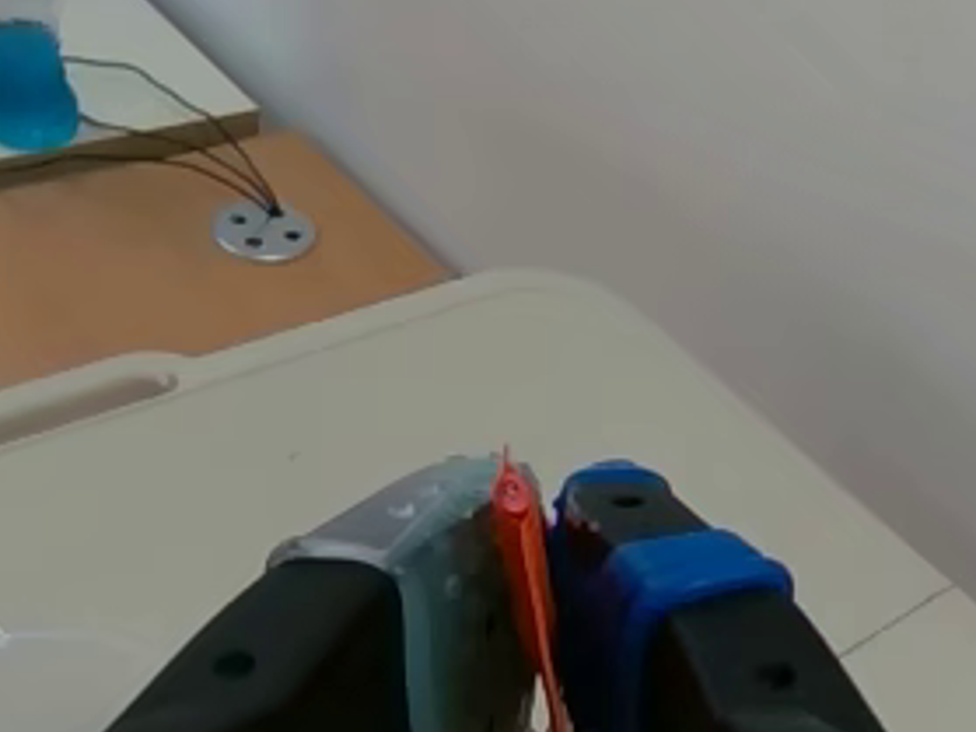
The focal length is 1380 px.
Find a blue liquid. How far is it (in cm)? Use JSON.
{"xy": [33, 113], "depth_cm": 101.9}
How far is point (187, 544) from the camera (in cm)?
51.7
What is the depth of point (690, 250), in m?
0.848
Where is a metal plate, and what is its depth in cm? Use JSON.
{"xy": [264, 236], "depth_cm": 102.6}
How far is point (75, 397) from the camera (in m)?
0.566
